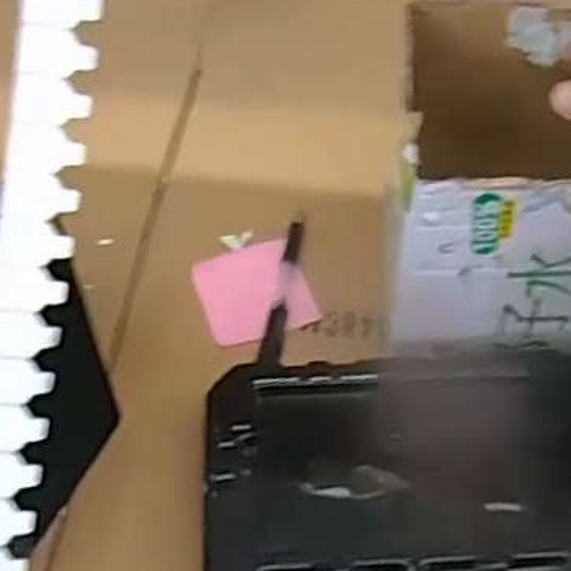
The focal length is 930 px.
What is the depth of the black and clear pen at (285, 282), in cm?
66.3
